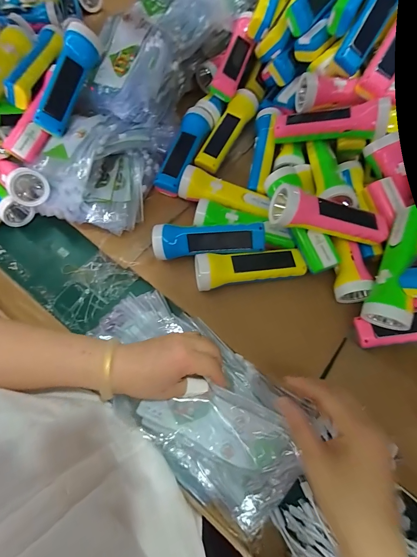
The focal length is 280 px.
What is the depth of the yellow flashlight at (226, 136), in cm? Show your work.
Edge pixels: (253, 92), (200, 168)
Physical size ≈ 16.2 cm
Size in pixels = √((253 − 200)² + (168 − 92)²) = 93 px
Distance = focal length × physical size / size in pixels = 280 × 16.2 / 93 = 48.8 cm
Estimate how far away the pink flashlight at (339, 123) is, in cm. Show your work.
Edge pixels: (273, 135), (389, 116)
Physical size ≈ 18.3 cm
Size in pixels = √((389 − 273)² + (135 − 116)²) = 118 px
Distance = focal length × physical size / size in pixels = 280 × 18.3 / 118 = 43.4 cm
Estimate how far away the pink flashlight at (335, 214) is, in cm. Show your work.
Edge pixels: (270, 202), (388, 229)
Physical size ≈ 16.6 cm
Size in pixels = √((388 − 270)² + (229 − 202)²) = 121 px
Distance = focal length × physical size / size in pixels = 280 × 16.6 / 121 = 38.4 cm
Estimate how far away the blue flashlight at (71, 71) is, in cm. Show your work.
Edge pixels: (88, 27), (50, 135)
Physical size ≈ 18.2 cm
Size in pixels = √((88 − 50)² + (135 − 27)²) = 114 px
Distance = focal length × physical size / size in pixels = 280 × 18.2 / 114 = 44.7 cm
